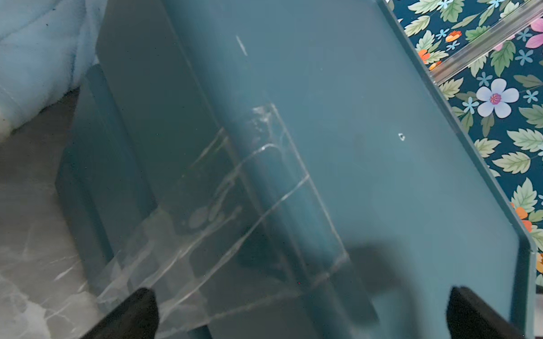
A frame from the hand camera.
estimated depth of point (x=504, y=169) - 0.645 m
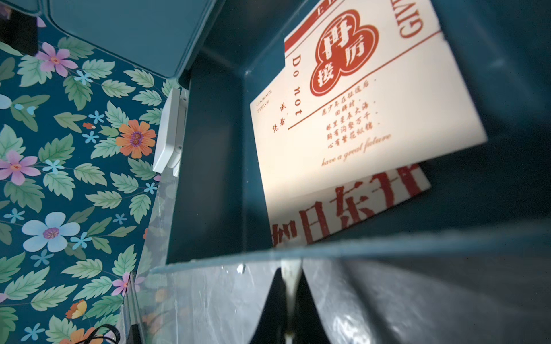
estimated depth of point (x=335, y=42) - 0.120 m
